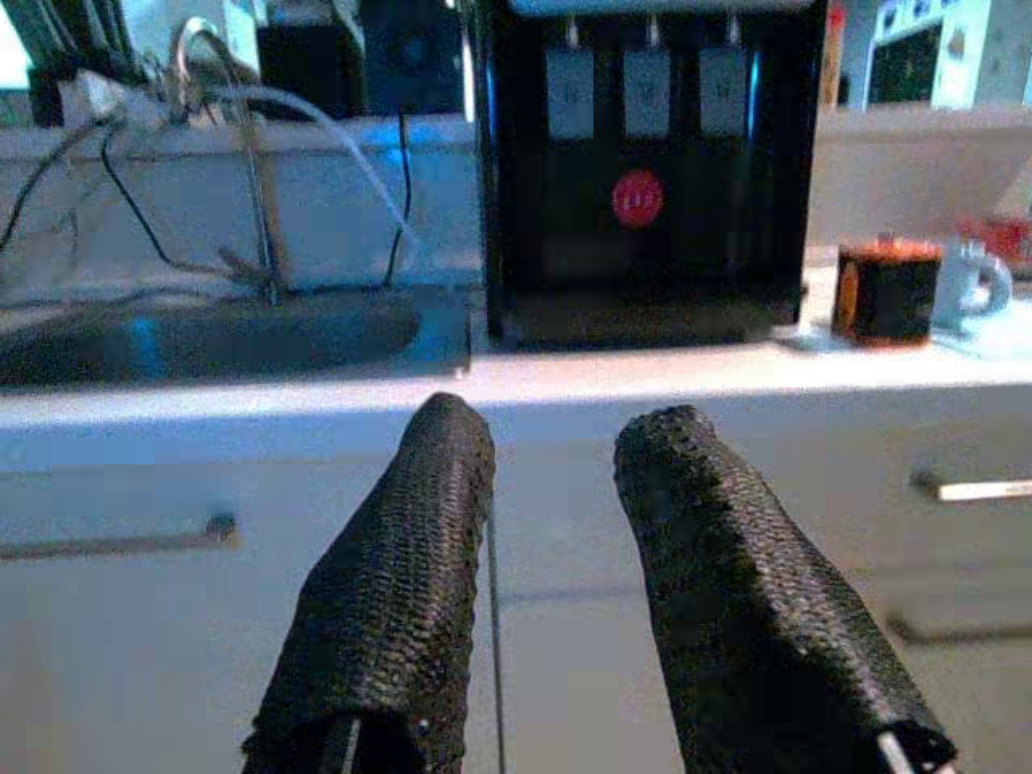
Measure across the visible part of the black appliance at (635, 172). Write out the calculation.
Physical size ≈ 30.6 cm
Opposite edges: (481, 172), (808, 172)
Size in pixels = 808 - 481 = 327 px
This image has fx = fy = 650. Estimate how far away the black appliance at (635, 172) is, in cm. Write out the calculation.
Depth = focal length · physical size / size in pixels = 650 · 30.6 / 327 = 60.8 cm
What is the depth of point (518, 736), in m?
0.556
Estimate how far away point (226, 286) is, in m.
0.943
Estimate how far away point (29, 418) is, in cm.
44.7
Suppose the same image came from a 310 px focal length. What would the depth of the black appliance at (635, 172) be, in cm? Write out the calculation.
Depth = focal length · physical size / size in pixels = 310 · 30.6 / 327 = 29.0 cm
